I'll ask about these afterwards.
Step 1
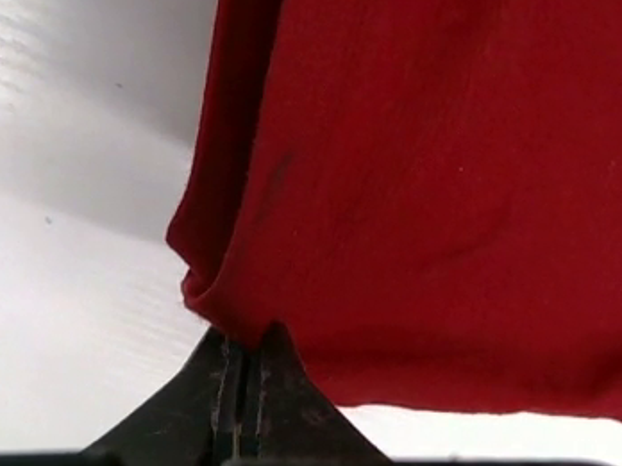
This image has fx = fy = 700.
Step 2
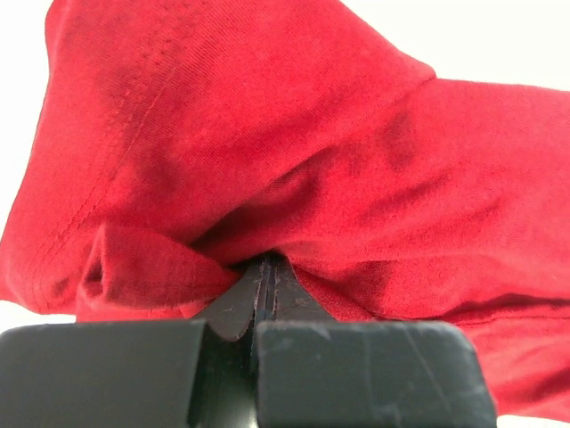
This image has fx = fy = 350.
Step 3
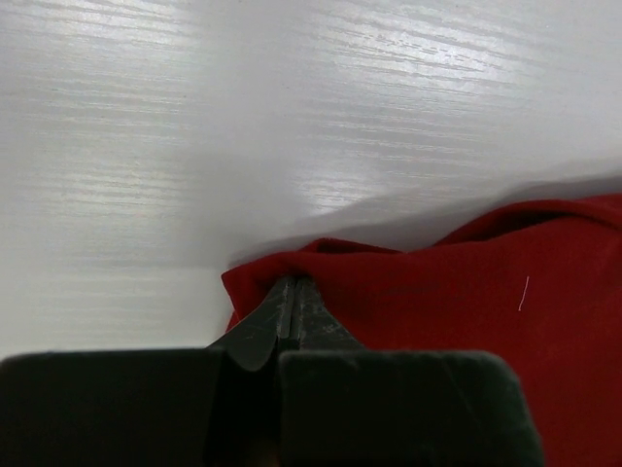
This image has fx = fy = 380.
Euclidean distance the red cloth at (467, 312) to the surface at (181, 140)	126 millimeters
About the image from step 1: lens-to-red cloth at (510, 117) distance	218 millimeters
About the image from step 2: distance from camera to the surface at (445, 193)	126 millimeters
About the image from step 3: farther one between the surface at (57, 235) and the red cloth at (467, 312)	The red cloth at (467, 312)
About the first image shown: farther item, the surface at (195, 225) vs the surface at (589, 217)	The surface at (589, 217)
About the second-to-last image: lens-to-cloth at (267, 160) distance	115 millimeters
